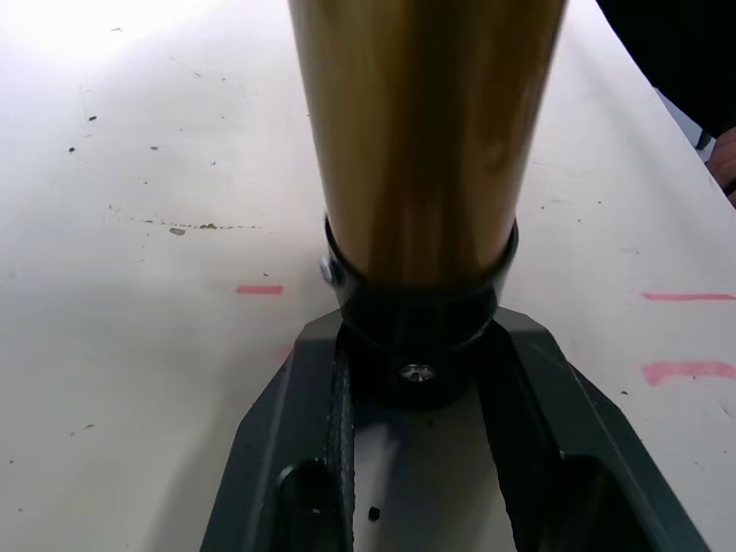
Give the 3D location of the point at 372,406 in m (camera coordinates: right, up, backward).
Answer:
(0.001, -0.026, -0.091)

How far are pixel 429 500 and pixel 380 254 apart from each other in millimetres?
49

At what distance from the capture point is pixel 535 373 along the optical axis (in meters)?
0.067

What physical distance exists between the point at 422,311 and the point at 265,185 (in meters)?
0.083

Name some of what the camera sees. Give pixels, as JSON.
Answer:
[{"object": "close gold pump", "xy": [424, 127]}]

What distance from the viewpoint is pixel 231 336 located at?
0.101 metres

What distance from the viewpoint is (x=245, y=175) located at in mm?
135

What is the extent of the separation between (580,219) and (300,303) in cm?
8.1

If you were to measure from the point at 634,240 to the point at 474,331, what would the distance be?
0.076 metres

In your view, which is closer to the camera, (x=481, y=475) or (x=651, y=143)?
(x=481, y=475)

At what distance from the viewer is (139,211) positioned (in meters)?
0.126

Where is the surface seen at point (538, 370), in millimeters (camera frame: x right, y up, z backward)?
(25, -14, -67)

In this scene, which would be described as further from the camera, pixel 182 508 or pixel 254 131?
pixel 254 131

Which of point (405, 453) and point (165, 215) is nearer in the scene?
point (405, 453)

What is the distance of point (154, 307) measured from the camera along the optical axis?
10.6cm

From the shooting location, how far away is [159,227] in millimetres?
122

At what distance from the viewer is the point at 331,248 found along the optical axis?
6.6 centimetres

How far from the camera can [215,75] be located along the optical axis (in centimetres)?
16.4
